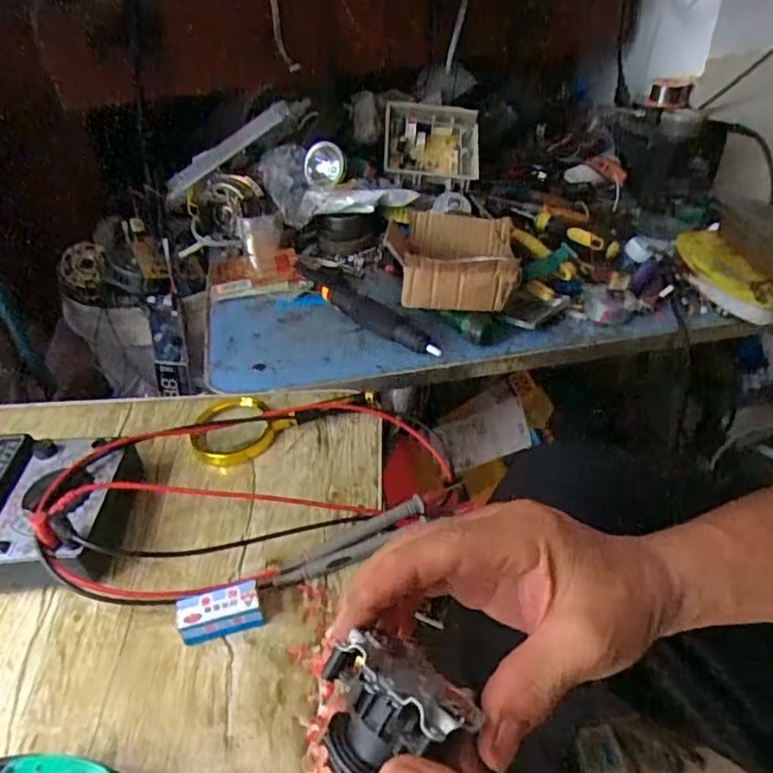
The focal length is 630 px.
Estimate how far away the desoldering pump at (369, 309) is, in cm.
65.4
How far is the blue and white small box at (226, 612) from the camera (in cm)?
38.9
